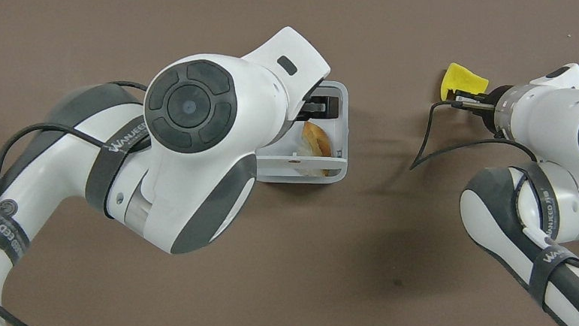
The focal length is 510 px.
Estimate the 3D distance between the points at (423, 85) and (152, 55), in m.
0.47
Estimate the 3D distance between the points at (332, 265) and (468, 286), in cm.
22.9
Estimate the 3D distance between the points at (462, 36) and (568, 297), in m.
0.54
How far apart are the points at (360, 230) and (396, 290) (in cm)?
11.5
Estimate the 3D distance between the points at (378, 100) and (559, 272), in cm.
46.4
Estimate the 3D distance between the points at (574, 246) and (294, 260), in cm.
46.8
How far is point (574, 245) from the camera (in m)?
0.86
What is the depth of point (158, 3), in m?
0.91
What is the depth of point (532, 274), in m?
0.52
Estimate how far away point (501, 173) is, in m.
0.59
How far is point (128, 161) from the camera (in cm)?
42.5
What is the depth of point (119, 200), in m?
0.43
